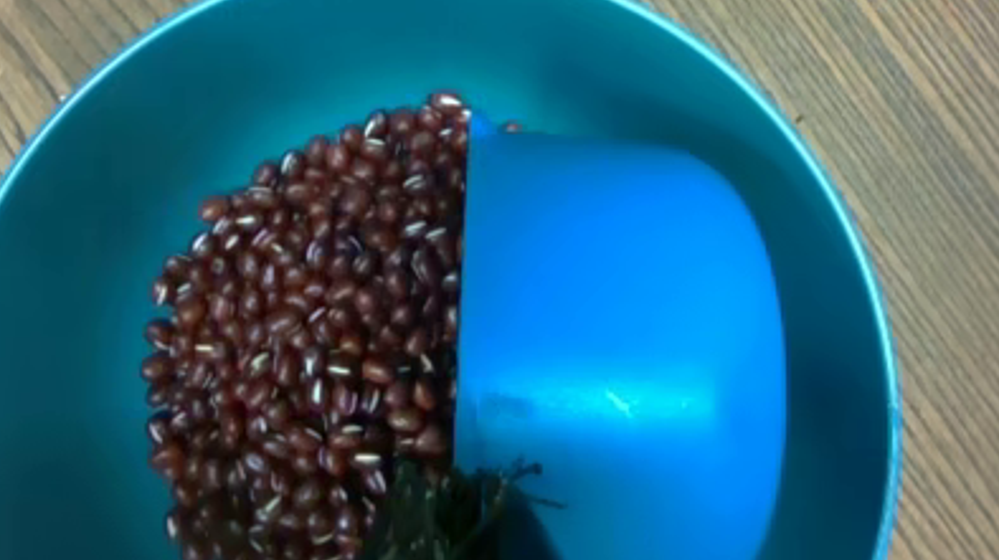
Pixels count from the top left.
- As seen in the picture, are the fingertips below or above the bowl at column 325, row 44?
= below
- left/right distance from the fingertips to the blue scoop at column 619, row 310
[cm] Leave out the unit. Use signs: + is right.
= 1.9
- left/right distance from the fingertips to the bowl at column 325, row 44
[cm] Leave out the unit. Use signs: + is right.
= -3.2
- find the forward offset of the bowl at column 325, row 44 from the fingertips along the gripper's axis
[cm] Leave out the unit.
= 9.4
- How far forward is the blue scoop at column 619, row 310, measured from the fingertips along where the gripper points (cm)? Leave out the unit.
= 2.3
